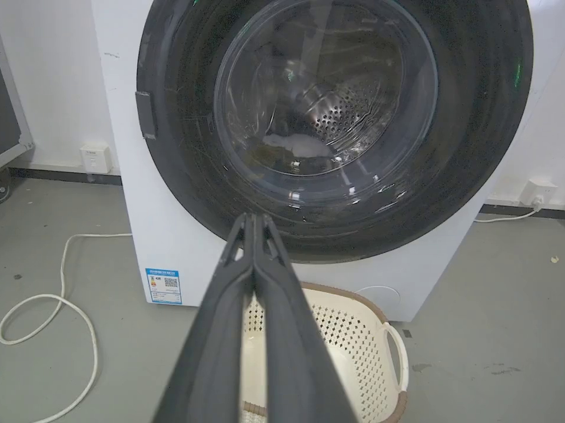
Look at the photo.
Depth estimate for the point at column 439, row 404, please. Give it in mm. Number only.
577

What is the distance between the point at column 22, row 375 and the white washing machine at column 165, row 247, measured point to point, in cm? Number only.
36.9

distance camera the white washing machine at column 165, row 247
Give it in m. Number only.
0.537

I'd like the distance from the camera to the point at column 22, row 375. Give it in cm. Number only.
49.5

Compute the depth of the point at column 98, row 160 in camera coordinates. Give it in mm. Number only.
999

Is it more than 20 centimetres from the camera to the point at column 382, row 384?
yes

